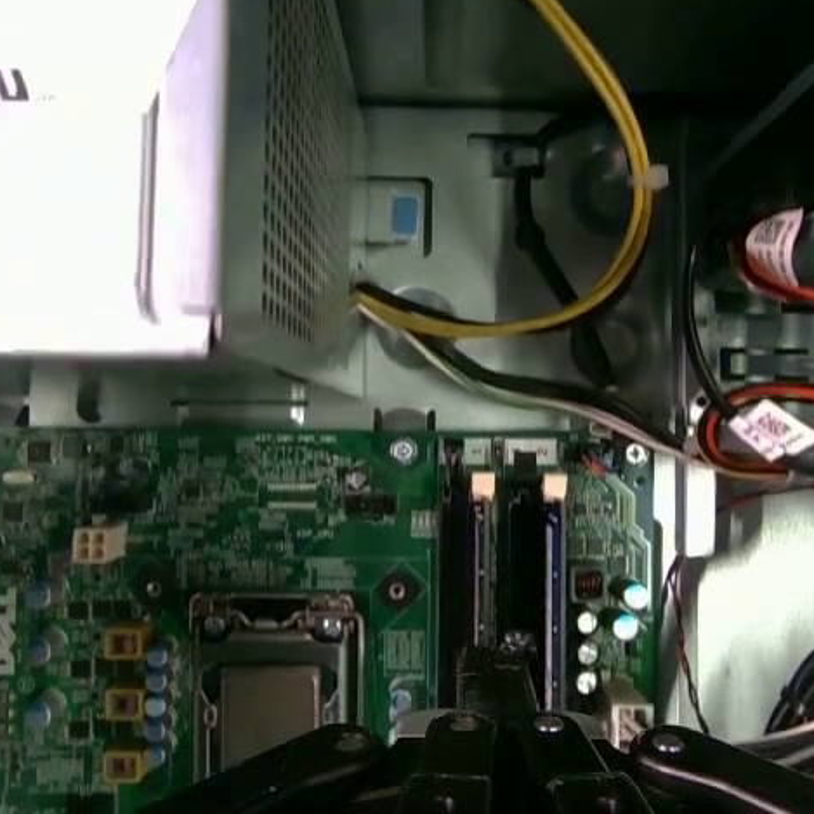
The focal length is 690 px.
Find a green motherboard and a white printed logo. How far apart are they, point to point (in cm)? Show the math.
Green motherboard: at (137, 606), depth ≈ 21.1 cm
White printed logo: at (4, 604), depth ≈ 21.0 cm
Offset across the image ≈ 4.1 cm
Depth offset = 21.1 - 21.0 = 0.1 cm
Straight-line distance = sqrt(offset across the image^2 + depth offset^2) = sqrt(4.1^2 + 0.1^2) = 4.1 cm
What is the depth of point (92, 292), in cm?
7.3
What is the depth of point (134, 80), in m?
0.073
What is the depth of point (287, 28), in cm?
10.6
